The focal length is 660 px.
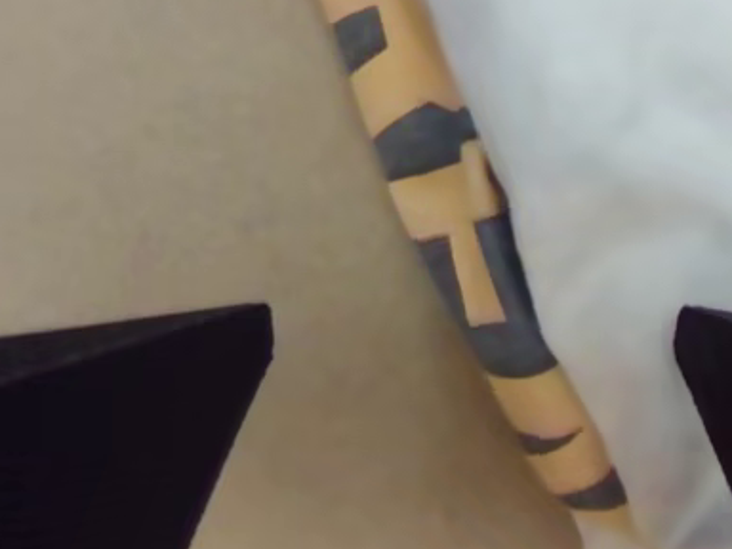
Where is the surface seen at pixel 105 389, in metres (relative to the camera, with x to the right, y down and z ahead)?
(-0.030, 0.014, 0.070)

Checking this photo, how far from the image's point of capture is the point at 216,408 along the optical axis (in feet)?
0.310

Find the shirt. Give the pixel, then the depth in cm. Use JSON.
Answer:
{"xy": [710, 100], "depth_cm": 12.0}

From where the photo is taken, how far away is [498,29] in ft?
0.418

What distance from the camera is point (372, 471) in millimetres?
179

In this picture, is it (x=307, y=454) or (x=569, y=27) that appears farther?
(x=307, y=454)

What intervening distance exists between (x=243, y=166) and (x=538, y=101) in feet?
0.257

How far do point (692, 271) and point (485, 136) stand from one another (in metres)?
0.054

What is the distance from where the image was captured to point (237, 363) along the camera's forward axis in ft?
0.331

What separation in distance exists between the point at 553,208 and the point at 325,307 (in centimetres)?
6.8

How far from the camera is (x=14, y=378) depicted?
2.23 inches

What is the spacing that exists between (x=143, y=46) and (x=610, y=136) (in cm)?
12.0

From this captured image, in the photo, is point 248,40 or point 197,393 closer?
point 197,393

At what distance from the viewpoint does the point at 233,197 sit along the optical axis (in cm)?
16.7

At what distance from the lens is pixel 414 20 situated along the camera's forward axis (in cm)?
14.7

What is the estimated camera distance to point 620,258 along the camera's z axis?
0.411 feet

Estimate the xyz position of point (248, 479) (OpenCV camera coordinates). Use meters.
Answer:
(-0.034, 0.058, 0.176)

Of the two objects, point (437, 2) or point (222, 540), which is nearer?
point (437, 2)
